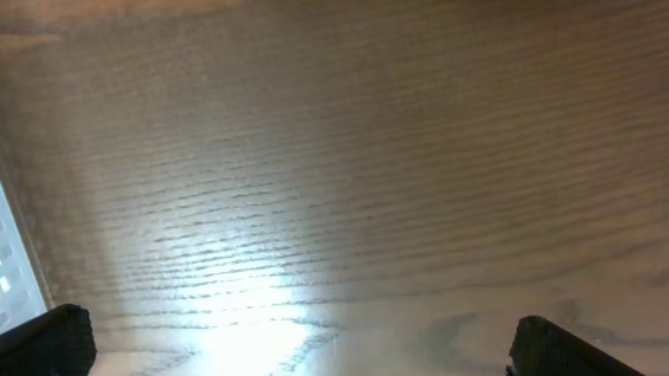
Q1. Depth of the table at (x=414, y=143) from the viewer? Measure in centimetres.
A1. ~23 centimetres.

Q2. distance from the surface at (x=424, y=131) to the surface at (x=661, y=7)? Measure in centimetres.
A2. ~12 centimetres.

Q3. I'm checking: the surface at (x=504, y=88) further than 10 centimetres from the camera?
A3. Yes.

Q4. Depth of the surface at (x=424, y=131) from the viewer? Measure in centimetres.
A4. ~23 centimetres.

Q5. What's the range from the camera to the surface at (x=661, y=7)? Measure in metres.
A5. ~0.22 metres.

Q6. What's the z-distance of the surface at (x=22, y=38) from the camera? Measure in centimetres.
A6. ~20 centimetres.

